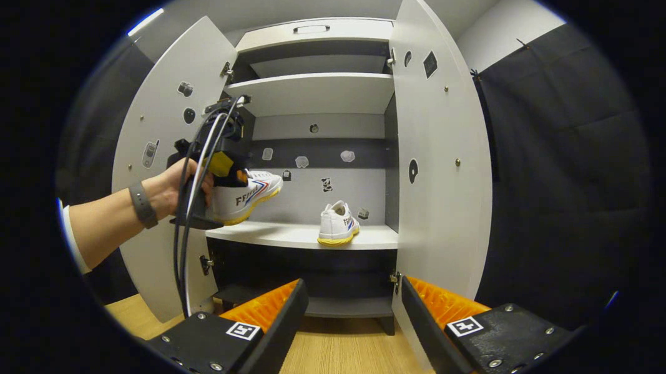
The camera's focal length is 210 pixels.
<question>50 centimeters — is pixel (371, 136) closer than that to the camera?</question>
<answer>no</answer>
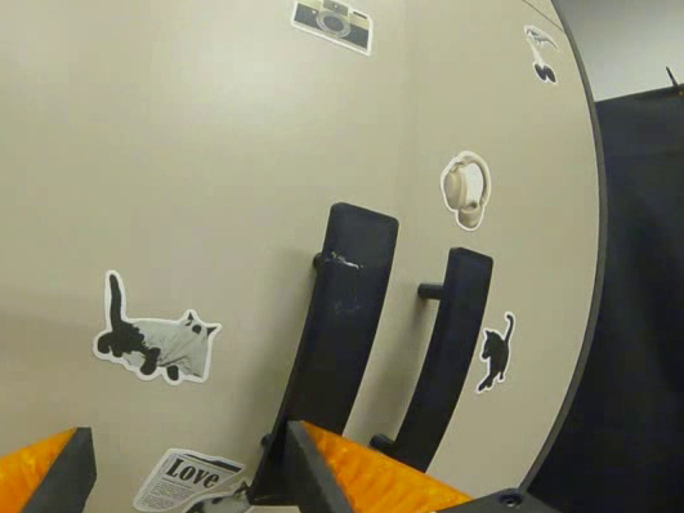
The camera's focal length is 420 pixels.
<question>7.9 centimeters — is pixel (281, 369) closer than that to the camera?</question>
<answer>no</answer>
